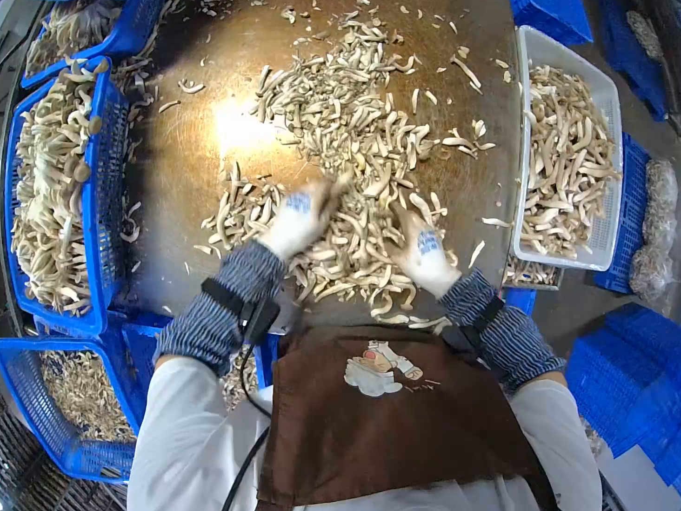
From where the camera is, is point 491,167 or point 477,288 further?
point 491,167

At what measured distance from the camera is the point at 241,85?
47.7cm

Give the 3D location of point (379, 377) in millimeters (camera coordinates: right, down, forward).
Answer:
(49, 154, 334)

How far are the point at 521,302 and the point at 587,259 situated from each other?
720 mm

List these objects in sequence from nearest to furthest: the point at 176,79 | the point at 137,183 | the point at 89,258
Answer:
the point at 89,258 < the point at 176,79 < the point at 137,183

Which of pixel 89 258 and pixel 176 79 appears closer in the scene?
pixel 89 258

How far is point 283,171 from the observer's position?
518 mm

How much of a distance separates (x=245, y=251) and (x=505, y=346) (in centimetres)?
41.3

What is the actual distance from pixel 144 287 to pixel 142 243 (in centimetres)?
11.0

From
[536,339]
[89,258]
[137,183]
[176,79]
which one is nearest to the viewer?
[536,339]

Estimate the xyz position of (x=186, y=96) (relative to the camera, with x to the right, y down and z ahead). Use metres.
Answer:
(-0.328, -0.342, 0.475)

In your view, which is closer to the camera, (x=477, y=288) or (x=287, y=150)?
(x=477, y=288)

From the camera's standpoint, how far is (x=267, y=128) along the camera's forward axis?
50.0 cm

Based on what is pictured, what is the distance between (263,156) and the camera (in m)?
0.512

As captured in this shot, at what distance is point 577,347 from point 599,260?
4.505 ft

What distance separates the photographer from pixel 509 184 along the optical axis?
1.732 feet

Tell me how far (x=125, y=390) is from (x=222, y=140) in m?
0.667

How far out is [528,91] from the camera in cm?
45.8

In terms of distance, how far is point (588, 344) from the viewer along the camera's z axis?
1357 millimetres

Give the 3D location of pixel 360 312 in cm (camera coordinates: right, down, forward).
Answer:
(4.2, 11.6, 57.7)

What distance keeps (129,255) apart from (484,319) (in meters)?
0.749

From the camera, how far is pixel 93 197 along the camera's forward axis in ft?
1.242

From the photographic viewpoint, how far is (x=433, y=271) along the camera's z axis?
0.433 meters
